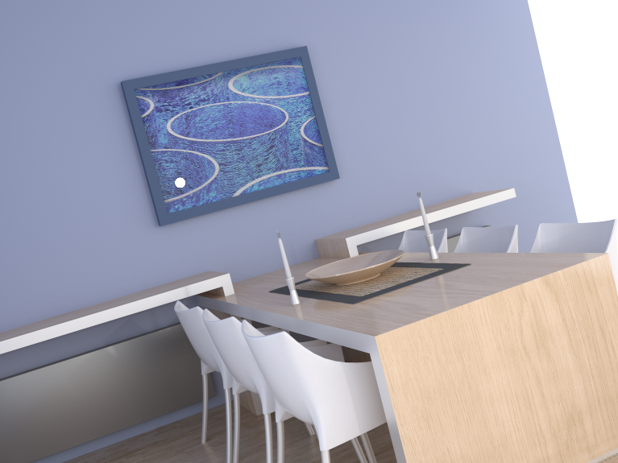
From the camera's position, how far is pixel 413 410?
2356 mm

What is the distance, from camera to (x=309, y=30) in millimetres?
4810

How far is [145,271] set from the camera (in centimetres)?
434

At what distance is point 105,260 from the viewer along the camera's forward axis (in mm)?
4240

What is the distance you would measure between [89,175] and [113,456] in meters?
1.65

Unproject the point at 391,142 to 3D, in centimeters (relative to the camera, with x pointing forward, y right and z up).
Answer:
(504, 58, 62)

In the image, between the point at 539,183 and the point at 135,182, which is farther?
the point at 539,183

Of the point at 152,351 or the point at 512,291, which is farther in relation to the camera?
the point at 152,351

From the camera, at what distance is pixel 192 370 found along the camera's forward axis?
4355mm

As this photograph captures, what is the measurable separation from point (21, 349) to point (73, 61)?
1727 millimetres

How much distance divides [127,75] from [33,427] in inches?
84.7

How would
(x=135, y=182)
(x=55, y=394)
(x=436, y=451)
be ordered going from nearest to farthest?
(x=436, y=451) < (x=55, y=394) < (x=135, y=182)

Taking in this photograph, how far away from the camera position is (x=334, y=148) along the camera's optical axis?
486 centimetres

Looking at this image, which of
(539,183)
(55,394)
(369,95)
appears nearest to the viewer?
(55,394)

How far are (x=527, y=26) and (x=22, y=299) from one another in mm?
4114

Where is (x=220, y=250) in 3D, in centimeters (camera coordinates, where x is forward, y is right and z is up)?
(453, -56, -12)

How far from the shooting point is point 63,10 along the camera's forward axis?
4.18m

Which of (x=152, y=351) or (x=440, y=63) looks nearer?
(x=152, y=351)

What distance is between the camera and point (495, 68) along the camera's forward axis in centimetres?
540

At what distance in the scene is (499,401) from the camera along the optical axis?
98.0 inches

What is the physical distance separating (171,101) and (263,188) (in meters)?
0.79

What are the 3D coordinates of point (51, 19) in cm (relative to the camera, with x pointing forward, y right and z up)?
(415, -152, 125)

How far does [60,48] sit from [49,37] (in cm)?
9
